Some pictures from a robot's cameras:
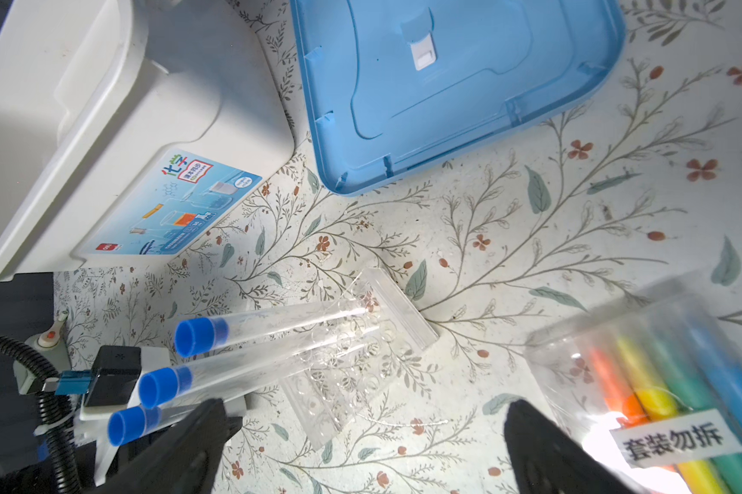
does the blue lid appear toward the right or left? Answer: left
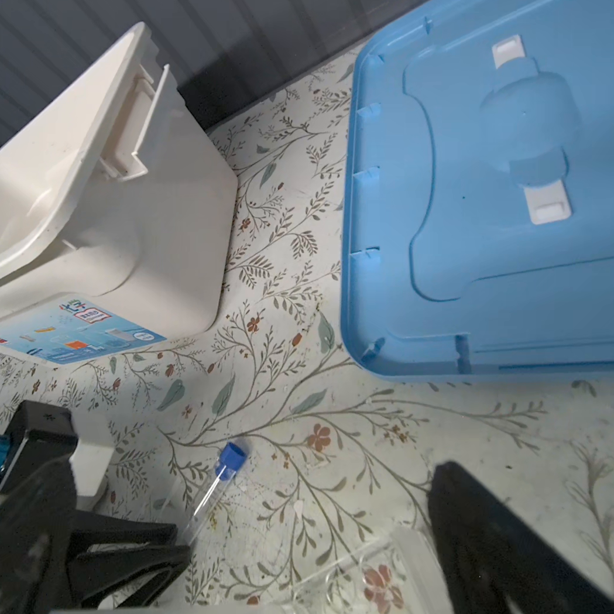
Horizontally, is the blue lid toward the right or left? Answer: right
